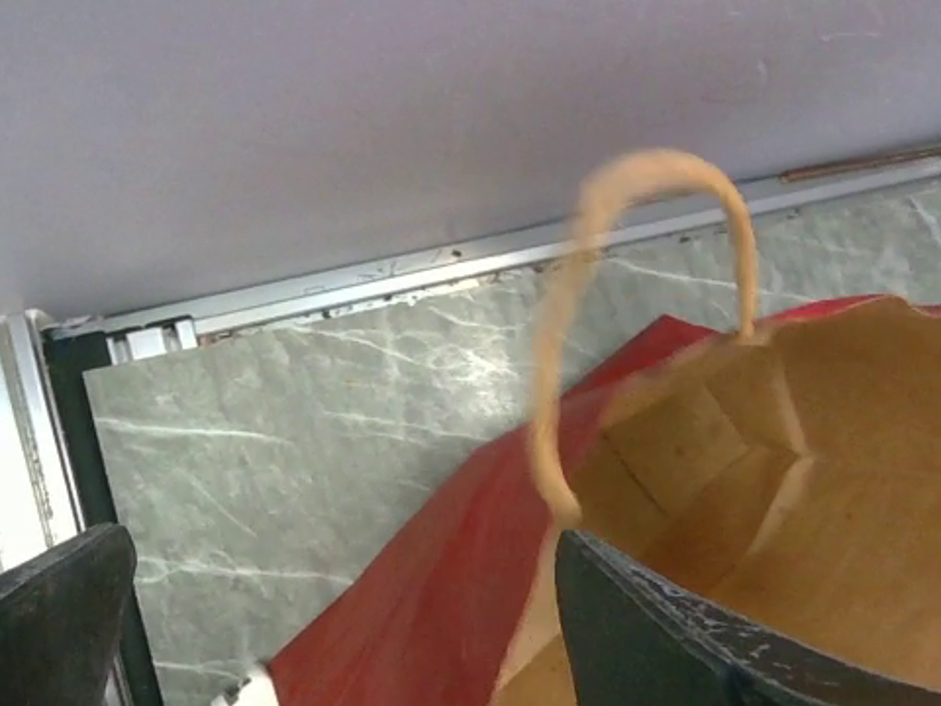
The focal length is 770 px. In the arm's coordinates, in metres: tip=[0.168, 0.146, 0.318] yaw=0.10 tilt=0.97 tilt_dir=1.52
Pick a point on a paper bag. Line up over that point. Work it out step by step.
Paper bag: at (798, 465)
Where the gripper would land: (278, 532)
Gap right in the image ≈ 0.292 m
Gap up in the image ≈ 0.037 m
Image right, in the arm's axes = (cos(yaw), sin(yaw)) = (cos(0.10), sin(0.10)) = (0.995, 0.100)
Image up, in the arm's axes = (-sin(yaw), cos(yaw)) = (-0.100, 0.995)
Move = gap right × image right + gap up × image up = 0.292 × (0.995, 0.100) + 0.037 × (-0.100, 0.995) = (0.287, 0.066) m
Goal = tip + move = (0.168, 0.146) + (0.287, 0.066) = (0.455, 0.212) m
Distance to move = √(0.287² + 0.066²) = 0.294 m
Lined up before moving (within 0.02 m)? 0.294 ≥ 0.02, so no
